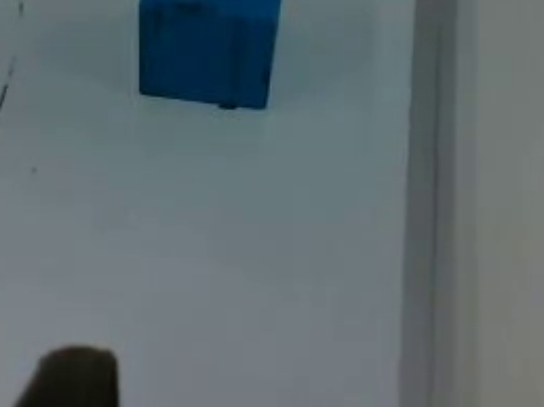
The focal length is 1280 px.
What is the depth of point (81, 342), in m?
0.424
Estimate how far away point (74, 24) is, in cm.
51.9
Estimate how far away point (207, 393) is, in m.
0.411
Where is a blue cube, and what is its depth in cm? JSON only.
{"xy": [216, 11], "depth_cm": 45.2}
